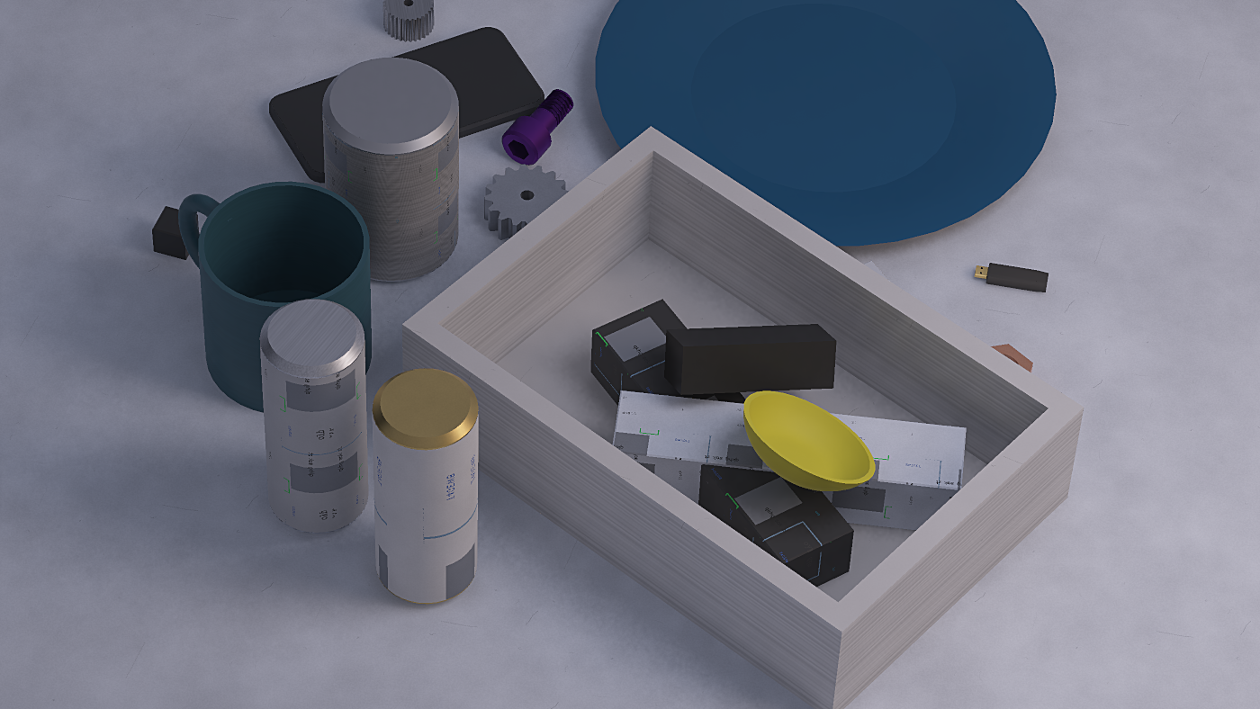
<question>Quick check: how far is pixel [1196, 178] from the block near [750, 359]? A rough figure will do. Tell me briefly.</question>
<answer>1 foot</answer>
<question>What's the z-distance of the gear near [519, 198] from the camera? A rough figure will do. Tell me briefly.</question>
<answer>7 feet.</answer>
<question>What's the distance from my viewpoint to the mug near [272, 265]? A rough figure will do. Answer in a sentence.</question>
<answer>It's 7 feet away.</answer>
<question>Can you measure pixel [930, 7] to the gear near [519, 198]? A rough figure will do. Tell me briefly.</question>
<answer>1 foot</answer>
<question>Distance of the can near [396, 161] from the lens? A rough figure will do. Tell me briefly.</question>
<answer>Estimated at 7 feet.</answer>
